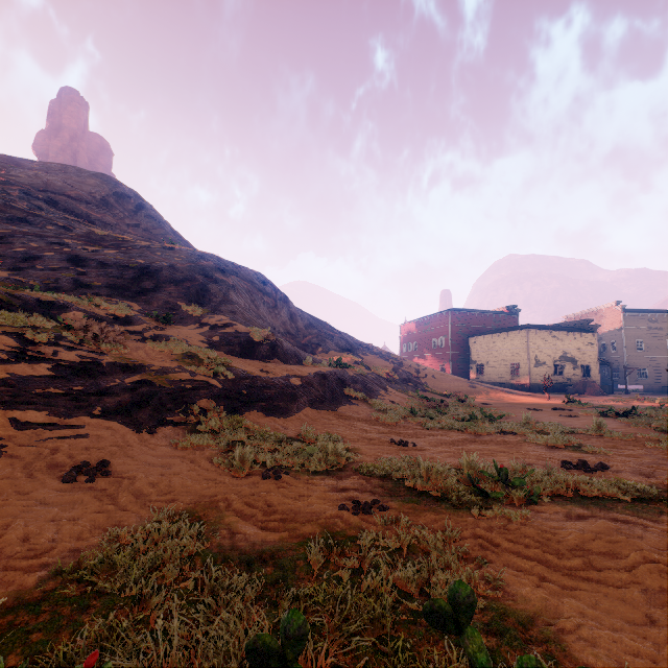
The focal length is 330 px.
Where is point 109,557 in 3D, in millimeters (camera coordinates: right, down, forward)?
(-1763, 1754, 2617)

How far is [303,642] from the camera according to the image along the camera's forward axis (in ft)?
4.72

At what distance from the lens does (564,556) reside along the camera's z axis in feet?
9.61

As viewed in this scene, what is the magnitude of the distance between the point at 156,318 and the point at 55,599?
12.0 m

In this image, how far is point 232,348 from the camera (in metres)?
12.8

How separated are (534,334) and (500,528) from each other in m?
40.0

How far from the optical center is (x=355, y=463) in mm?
5707

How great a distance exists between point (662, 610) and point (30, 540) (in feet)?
16.1

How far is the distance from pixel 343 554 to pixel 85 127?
102 m

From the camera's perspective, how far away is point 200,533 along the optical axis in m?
3.19

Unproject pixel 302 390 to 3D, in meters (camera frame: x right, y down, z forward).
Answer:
(-1.02, 1.83, 10.74)

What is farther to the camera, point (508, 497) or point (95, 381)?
point (95, 381)

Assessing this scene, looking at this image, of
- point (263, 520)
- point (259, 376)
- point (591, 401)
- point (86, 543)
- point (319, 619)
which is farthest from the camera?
point (591, 401)

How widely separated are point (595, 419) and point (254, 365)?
417 inches

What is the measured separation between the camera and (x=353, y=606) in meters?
2.15

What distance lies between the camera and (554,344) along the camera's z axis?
38.0 meters

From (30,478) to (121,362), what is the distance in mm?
4433

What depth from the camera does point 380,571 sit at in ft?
8.16

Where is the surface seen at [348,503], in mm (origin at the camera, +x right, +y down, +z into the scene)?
(169, 2039, 4016)

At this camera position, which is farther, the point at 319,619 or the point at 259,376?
the point at 259,376

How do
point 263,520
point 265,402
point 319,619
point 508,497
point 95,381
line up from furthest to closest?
point 265,402 → point 95,381 → point 508,497 → point 263,520 → point 319,619

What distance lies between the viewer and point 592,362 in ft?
128
